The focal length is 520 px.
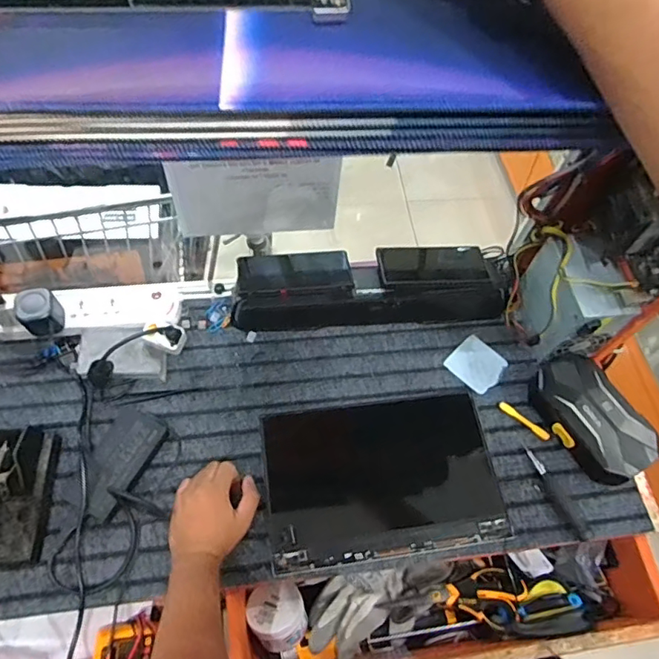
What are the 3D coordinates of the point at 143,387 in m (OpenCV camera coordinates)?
(-0.276, 0.086, 0.779)

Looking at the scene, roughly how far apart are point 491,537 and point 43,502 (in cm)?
58.7

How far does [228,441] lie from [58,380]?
0.895 feet

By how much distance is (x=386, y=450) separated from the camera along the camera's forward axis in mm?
1368

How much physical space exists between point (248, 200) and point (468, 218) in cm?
161.7

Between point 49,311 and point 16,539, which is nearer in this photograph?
point 16,539

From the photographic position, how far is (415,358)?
82.9cm

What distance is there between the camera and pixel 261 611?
0.73 meters

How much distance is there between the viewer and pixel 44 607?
0.64m

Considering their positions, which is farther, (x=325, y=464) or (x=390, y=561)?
(x=325, y=464)

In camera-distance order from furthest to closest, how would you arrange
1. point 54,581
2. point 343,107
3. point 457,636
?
point 457,636
point 54,581
point 343,107

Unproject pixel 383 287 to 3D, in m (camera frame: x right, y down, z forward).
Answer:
(0.081, -0.063, 0.794)

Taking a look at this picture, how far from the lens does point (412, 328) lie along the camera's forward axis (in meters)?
0.86

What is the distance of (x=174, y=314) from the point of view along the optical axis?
0.81 m

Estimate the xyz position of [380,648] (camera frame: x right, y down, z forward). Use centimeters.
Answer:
(7.2, 45.2, 74.3)

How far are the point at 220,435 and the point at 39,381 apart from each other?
0.28 m

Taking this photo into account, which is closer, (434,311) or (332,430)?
(434,311)

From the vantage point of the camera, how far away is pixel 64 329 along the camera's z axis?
30.53 inches

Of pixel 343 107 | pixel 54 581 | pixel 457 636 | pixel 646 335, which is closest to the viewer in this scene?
pixel 343 107

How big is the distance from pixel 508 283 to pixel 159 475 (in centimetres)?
62.0

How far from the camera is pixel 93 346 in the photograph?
2.542 feet

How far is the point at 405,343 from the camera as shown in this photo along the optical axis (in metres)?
0.84

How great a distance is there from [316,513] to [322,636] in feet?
1.78
